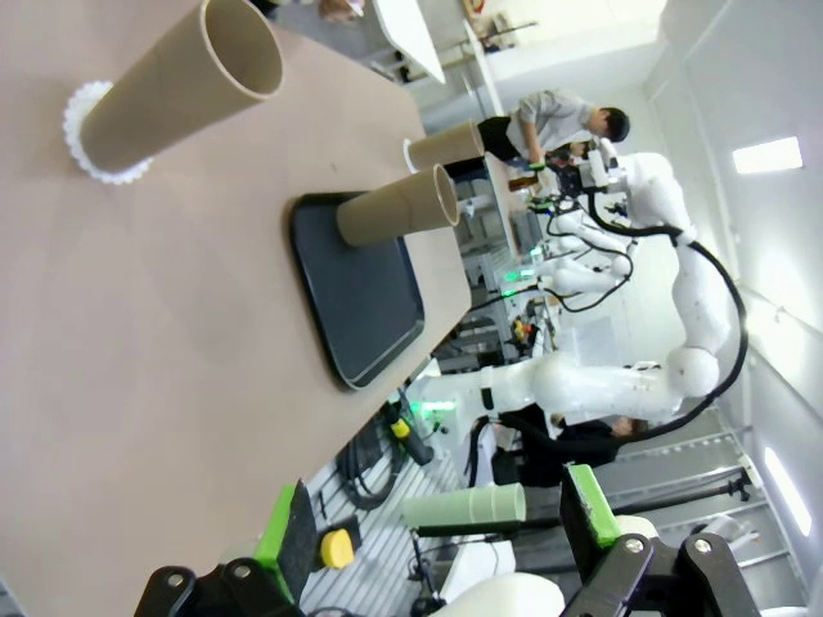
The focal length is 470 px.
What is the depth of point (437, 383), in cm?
113.9
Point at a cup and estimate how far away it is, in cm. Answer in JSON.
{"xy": [418, 202], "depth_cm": 59.4}
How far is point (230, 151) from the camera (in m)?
0.465
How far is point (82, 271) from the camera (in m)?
0.284
